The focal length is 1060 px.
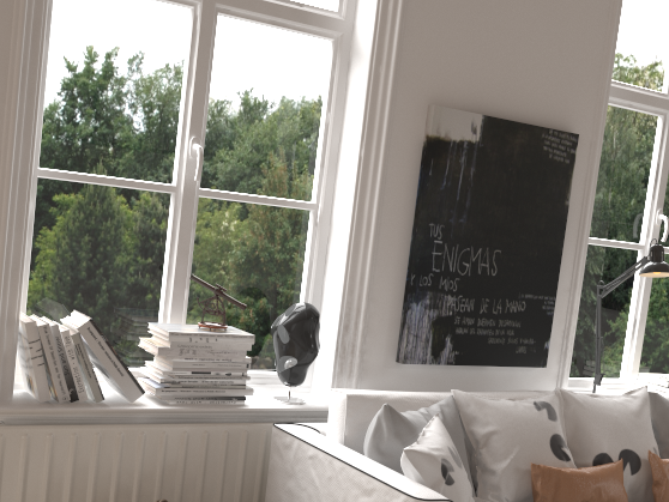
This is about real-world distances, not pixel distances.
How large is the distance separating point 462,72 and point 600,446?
1.40 meters

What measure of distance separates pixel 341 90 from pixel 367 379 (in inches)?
39.7

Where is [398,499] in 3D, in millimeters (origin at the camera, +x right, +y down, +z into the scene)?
(165, 643, 2719)

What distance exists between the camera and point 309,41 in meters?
3.71

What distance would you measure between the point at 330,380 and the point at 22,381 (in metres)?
1.00

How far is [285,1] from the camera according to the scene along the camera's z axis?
3.63m

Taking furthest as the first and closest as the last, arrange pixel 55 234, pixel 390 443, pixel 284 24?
pixel 284 24 → pixel 55 234 → pixel 390 443

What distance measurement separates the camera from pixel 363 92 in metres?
3.65

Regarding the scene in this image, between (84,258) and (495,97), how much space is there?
1.55 meters

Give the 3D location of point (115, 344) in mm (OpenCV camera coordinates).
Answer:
(-697, 302, 3475)

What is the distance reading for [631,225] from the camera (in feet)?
15.0

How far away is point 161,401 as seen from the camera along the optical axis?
335cm

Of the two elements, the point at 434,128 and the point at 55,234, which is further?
the point at 434,128

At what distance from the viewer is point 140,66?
343 centimetres

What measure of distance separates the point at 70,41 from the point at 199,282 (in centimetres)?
81

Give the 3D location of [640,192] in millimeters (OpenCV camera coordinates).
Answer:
(1335, -259, 4568)

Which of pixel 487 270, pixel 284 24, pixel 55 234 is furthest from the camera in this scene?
pixel 487 270

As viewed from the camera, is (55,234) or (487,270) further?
(487,270)

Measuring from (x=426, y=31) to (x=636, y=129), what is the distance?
4.26 feet

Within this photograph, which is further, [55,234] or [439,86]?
[439,86]

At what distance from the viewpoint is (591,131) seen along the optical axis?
4.11 metres

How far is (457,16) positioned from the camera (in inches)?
147

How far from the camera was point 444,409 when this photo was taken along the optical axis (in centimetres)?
336
